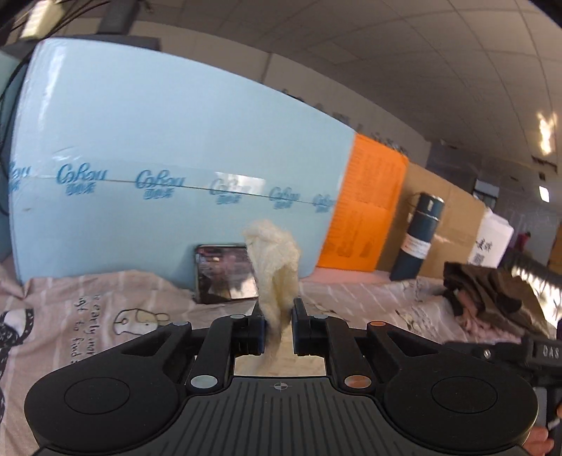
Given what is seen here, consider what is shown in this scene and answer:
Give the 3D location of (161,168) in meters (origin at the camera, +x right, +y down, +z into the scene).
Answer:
(-0.126, -0.075, 0.244)

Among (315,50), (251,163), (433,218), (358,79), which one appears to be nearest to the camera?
(251,163)

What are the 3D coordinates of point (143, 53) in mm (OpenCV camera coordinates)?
(-136, -184, 180)

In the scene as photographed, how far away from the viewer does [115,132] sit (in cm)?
19.8

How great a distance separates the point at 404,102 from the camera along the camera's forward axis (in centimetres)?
374.2

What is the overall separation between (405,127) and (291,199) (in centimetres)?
569.1

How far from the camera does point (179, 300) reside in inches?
10.59

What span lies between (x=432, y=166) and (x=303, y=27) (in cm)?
462.9

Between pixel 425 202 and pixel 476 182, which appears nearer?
pixel 425 202

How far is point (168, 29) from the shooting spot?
2.58m

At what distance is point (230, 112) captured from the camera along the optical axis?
0.27 m

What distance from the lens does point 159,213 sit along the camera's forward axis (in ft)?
0.85

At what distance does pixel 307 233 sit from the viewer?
1.375 feet

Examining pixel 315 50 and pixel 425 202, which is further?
pixel 315 50

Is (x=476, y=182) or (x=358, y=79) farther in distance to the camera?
(x=476, y=182)

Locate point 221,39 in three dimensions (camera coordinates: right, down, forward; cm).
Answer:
(-91.7, -299.7, 297.0)

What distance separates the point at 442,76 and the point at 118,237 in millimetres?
3594

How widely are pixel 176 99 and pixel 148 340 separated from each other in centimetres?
23.9

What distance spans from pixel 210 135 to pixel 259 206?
11.4cm

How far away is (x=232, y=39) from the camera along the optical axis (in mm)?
2983

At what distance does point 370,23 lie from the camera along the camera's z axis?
1.86 metres

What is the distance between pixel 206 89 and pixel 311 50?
3.71 metres

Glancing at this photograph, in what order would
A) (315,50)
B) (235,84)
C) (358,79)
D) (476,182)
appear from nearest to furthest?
(235,84)
(315,50)
(358,79)
(476,182)
